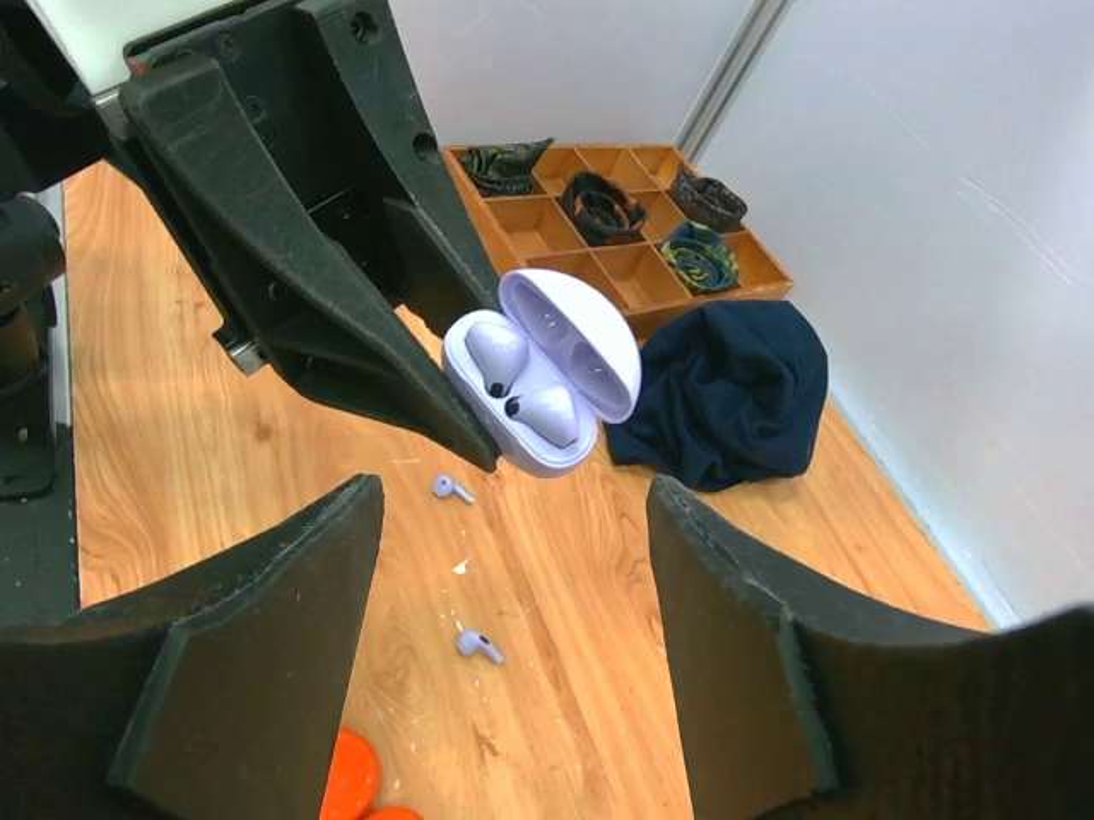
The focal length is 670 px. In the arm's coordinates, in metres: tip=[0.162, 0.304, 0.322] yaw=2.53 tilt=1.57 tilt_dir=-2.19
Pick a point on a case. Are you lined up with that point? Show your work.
Case: pixel (583, 345)
Where the gripper would land, going straight down: (335, 774)
Gap right in the image ~ 0.011 m
Gap up in the image ~ 0.036 m
Image right, in the arm's axes = (cos(yaw), sin(yaw)) = (cos(2.53), sin(2.53)) = (-0.819, 0.574)
Image up, in the arm's axes = (-sin(yaw), cos(yaw)) = (-0.574, -0.819)
Move = gap right * image right + gap up * image up = 0.011 * (-0.819, 0.574) + 0.036 * (-0.574, -0.819) = (-0.030, -0.023) m
Goal = tip + move = (0.162, 0.304) + (-0.030, -0.023) = (0.132, 0.281) m
Distance to move = sqrt((-0.030)**2 + (-0.023)**2) = 0.038 m
Lined up (within 0.02 m)? 0.038 >= 0.02, so no
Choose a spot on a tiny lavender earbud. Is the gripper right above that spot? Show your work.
Tiny lavender earbud: pixel (472, 641)
Where the gripper would land, going straight down: (335, 774)
Gap right in the image ~ 0.070 m
Gap up in the image ~ 0.081 m
Image right, in the arm's axes = (cos(yaw), sin(yaw)) = (cos(2.53), sin(2.53)) = (-0.819, 0.574)
Image up, in the arm's axes = (-sin(yaw), cos(yaw)) = (-0.574, -0.819)
Move = gap right * image right + gap up * image up = 0.070 * (-0.819, 0.574) + 0.081 * (-0.574, -0.819) = (-0.104, -0.026) m
Goal = tip + move = (0.162, 0.304) + (-0.104, -0.026) = (0.058, 0.278) m
Distance to move = sqrt((-0.104)**2 + (-0.026)**2) = 0.107 m
Lined up (within 0.02 m)? 0.107 >= 0.02, so no
